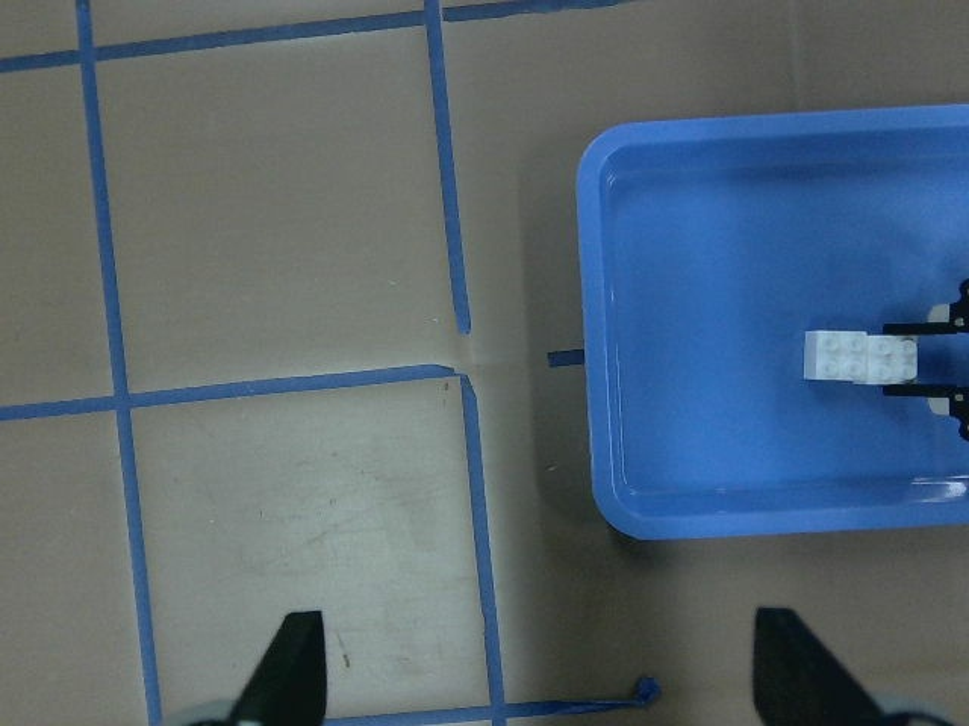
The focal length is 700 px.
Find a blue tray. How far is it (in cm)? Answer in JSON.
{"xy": [738, 235], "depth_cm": 47.3}
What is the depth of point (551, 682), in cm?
48.6
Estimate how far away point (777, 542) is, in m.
0.479
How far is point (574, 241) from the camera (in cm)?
47.7
